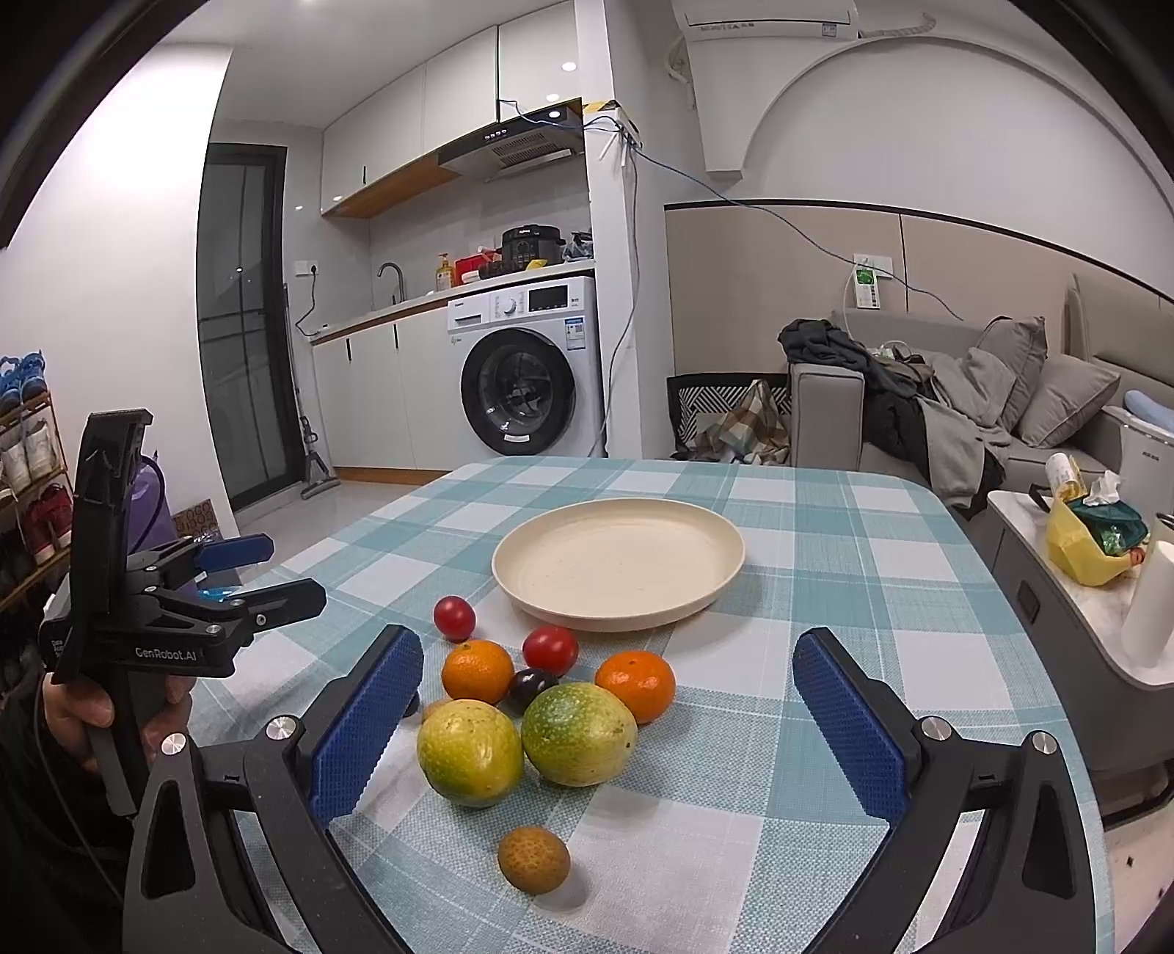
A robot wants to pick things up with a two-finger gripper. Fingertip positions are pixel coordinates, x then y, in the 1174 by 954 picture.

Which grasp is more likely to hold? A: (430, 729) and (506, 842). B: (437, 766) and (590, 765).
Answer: A

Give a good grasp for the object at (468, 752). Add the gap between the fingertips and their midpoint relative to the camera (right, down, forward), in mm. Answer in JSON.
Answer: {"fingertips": [[508, 712], [546, 824]], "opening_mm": 70, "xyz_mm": [-37, 113, 174]}

